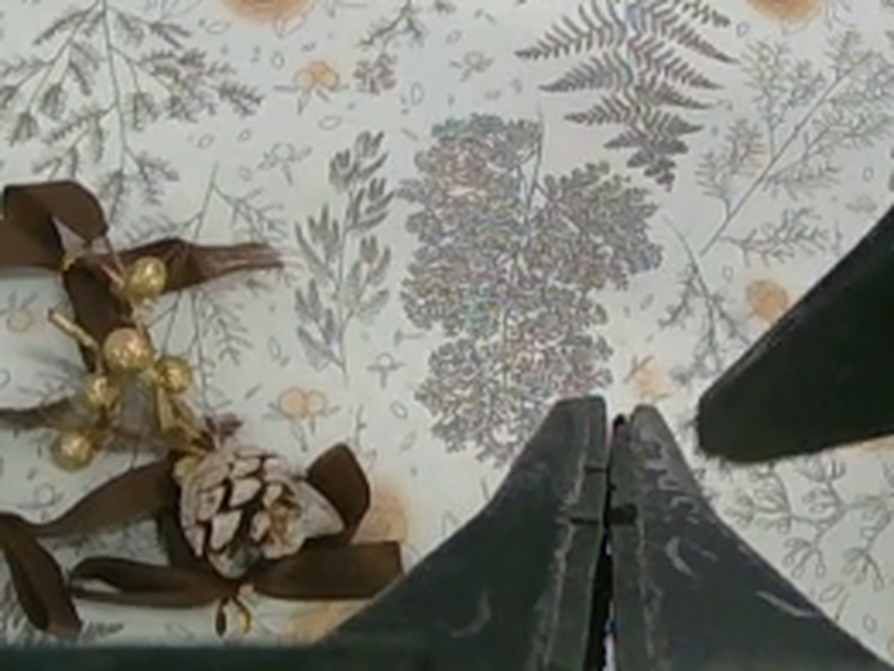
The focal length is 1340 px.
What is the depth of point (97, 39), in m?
0.53
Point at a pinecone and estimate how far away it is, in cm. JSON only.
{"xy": [255, 508], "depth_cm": 41.3}
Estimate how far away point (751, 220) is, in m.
0.57
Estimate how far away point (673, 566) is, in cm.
9.5
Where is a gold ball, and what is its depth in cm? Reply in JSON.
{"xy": [125, 350], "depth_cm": 42.5}
